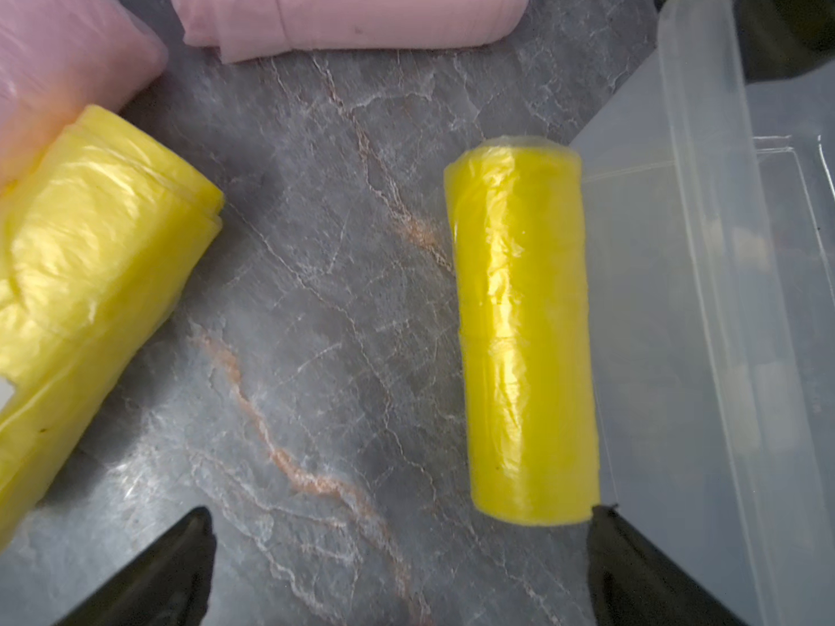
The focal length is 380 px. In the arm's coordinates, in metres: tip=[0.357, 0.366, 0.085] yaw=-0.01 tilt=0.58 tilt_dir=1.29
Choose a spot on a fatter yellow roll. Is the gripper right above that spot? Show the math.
Fatter yellow roll: at (26, 337)
Where the gripper would land: (369, 458)
Offset right in the picture ≈ -0.104 m
Offset up in the picture ≈ 0.045 m
Picture right, in the arm's axes = (cos(yaw), sin(yaw)) = (cos(-0.01), sin(-0.01)) = (1.000, -0.010)
Picture up, in the arm's axes = (-sin(yaw), cos(yaw)) = (0.010, 1.000)
Move = offset right × picture right + offset up × picture up = -0.104 × (1.000, -0.010) + 0.045 × (0.010, 1.000) = (-0.104, 0.046) m
New position = tip + move = (0.357, 0.366) + (-0.104, 0.046) = (0.253, 0.412) m
Length of the move = √((-0.104)² + 0.046²) = 0.114 m
Lined up (within 0.02 m)? 0.114 ≥ 0.02, so no
